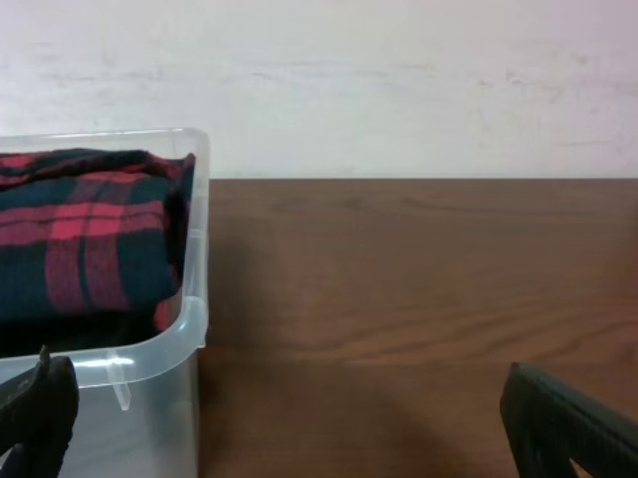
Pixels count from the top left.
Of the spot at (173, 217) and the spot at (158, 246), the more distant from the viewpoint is the spot at (173, 217).
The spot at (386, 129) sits 58.1 centimeters from the camera.
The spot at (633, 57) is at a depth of 55.9 centimeters.
